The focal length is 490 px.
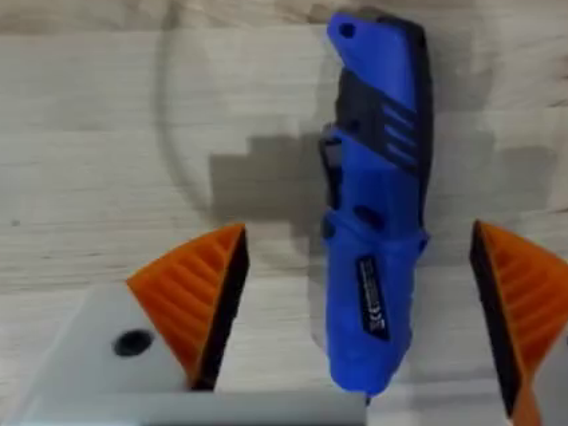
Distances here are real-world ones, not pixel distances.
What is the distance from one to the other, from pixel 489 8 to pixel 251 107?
12.5 cm

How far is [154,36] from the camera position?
9.40 inches

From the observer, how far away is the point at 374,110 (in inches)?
8.28

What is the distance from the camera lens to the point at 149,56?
0.242 meters

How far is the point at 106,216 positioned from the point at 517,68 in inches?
8.93

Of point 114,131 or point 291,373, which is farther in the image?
point 291,373

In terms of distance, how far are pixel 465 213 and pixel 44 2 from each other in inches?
9.08

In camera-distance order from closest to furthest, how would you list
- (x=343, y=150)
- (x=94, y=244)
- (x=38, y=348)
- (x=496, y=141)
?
(x=343, y=150)
(x=496, y=141)
(x=94, y=244)
(x=38, y=348)

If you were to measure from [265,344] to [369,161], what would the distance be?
0.472 ft

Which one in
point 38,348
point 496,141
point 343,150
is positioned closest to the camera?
point 343,150

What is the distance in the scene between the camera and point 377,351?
250 mm

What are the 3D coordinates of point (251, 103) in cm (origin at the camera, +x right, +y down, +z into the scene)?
(-1.6, -5.4, 24.8)

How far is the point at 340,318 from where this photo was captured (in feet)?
0.811

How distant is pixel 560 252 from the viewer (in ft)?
0.893

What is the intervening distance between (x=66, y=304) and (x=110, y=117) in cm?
11.5

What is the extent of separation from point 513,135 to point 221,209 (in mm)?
161

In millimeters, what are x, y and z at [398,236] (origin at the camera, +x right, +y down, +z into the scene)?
(55, 11, 229)

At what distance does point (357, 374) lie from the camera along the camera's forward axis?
0.257 metres

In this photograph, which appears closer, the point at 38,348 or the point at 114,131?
the point at 114,131

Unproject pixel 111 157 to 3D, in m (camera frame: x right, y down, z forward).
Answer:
(-0.086, -0.028, 0.262)

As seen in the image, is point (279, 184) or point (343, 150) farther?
point (279, 184)

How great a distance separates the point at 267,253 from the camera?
0.919 ft

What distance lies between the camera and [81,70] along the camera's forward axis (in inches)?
9.71
